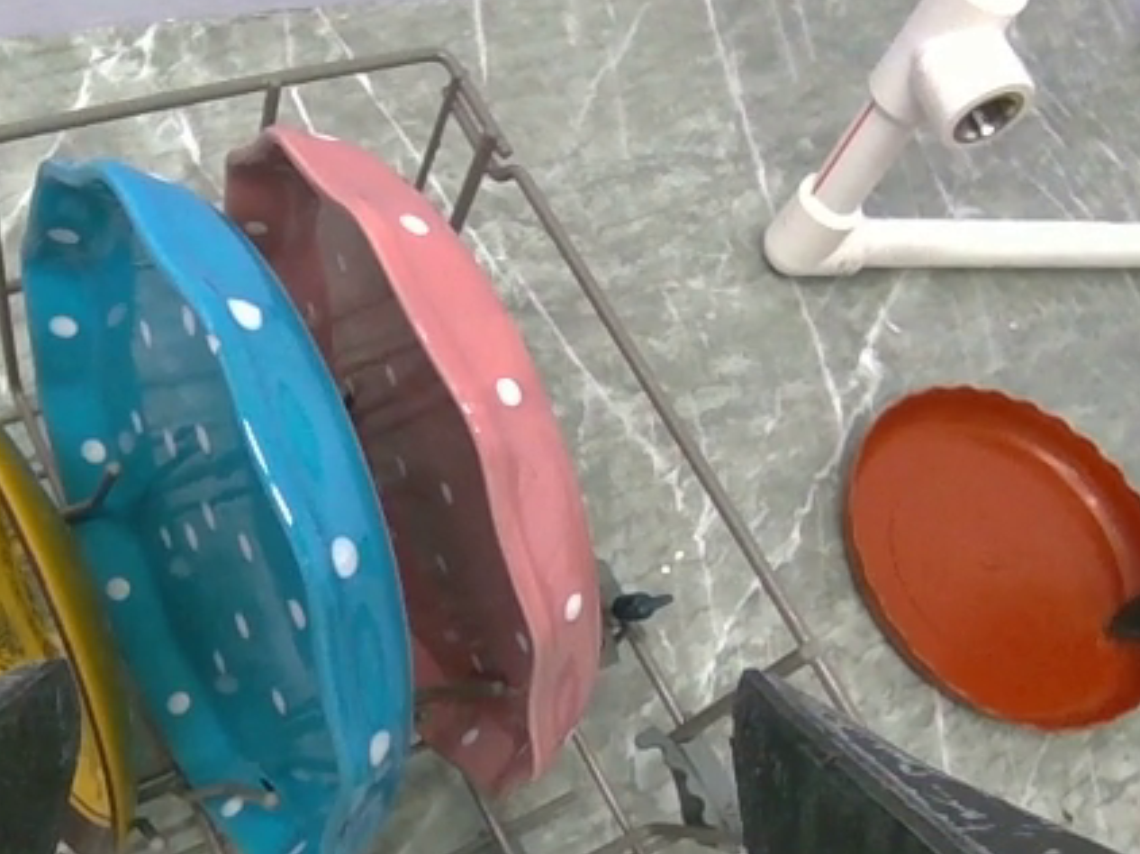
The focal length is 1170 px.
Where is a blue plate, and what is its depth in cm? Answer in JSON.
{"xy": [236, 539], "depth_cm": 30.0}
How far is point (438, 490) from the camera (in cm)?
27.3
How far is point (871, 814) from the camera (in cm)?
10.1
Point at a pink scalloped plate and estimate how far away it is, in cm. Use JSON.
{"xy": [401, 309], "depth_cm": 24.8}
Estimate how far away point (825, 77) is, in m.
0.674
